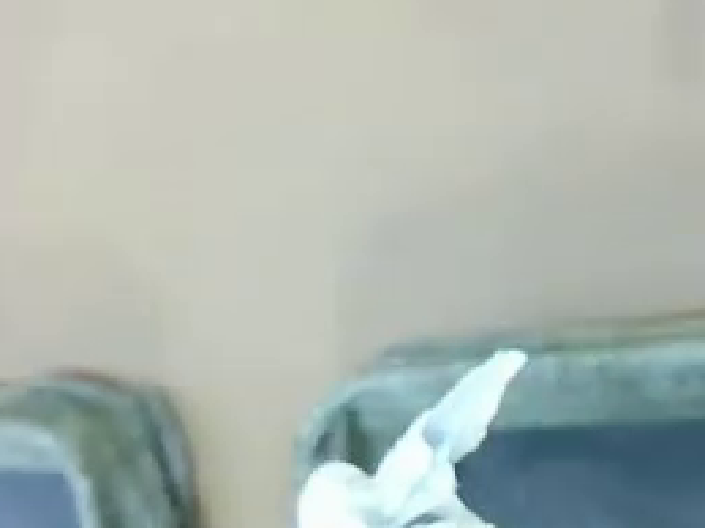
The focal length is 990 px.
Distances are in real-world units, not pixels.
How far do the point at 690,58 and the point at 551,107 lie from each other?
55mm

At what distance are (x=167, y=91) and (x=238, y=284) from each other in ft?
0.28

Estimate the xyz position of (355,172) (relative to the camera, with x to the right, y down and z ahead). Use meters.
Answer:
(0.001, -0.035, 0.384)

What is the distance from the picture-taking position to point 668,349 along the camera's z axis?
0.29 meters

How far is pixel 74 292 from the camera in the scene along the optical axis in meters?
0.42

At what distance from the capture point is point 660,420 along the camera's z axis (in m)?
0.35

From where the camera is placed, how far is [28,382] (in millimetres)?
425

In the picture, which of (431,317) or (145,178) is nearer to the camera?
(431,317)

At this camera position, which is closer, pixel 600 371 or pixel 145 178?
pixel 600 371

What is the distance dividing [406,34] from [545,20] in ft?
0.17

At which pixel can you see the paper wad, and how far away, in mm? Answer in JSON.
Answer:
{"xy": [379, 510], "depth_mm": 146}

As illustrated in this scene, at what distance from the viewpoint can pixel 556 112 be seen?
14.26 inches

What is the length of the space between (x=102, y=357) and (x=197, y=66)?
0.13 m

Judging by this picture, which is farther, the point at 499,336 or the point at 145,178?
the point at 145,178

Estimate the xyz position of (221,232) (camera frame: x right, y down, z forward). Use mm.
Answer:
(-53, -13, 401)

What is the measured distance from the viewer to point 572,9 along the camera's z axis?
0.36m

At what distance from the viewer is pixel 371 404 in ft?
1.04

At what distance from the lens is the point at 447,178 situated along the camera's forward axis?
0.37 meters
